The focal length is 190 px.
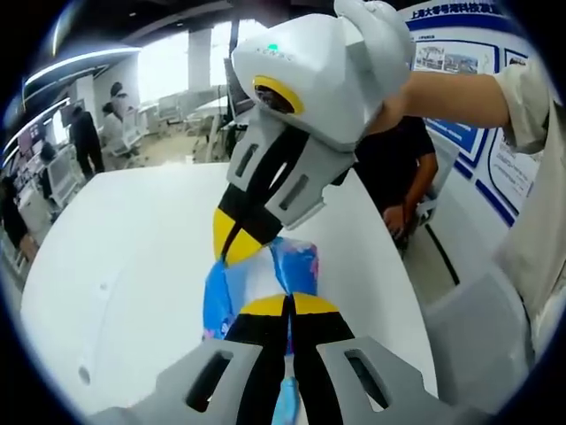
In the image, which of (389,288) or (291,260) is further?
(389,288)

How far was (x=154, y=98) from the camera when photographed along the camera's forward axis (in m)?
3.060

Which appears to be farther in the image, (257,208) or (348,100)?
(257,208)

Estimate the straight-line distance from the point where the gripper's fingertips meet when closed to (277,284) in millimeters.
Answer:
7

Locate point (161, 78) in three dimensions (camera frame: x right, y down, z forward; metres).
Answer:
(-3.119, -3.210, 2.832)

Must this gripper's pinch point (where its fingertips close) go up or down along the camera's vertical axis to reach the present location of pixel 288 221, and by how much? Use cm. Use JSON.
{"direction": "up", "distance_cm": 4.3}

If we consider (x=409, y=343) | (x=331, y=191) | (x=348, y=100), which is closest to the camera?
(x=348, y=100)

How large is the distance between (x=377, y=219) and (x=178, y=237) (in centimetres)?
44.5

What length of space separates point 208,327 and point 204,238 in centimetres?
24.4

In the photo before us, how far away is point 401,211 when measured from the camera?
70.4cm

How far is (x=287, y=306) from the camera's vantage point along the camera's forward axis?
0.102 m

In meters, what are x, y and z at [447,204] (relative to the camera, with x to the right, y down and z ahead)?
(1.401, -0.061, 1.231)

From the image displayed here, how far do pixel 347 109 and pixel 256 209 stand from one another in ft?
0.290

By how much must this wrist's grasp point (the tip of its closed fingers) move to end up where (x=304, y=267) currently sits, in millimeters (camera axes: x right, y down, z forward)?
(14, -8, 12)

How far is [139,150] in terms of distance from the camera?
103.69 inches

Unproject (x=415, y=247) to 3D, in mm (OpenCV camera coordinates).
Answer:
(1063, 309, 1309)

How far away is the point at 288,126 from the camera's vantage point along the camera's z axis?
11.8 centimetres

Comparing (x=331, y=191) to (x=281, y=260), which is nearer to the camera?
(x=281, y=260)

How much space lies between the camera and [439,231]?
1309 millimetres

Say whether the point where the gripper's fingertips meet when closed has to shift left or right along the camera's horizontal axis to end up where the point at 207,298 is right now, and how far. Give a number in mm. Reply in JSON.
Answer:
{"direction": "left", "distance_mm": 64}

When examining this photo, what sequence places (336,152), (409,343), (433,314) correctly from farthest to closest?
1. (433,314)
2. (409,343)
3. (336,152)

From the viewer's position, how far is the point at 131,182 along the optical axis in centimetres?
47.2

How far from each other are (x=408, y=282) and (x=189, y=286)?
0.386 metres

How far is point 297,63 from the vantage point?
0.051m

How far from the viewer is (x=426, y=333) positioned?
0.654 ft

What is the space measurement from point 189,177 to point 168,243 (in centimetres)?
25.8

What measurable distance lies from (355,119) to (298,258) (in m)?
0.102
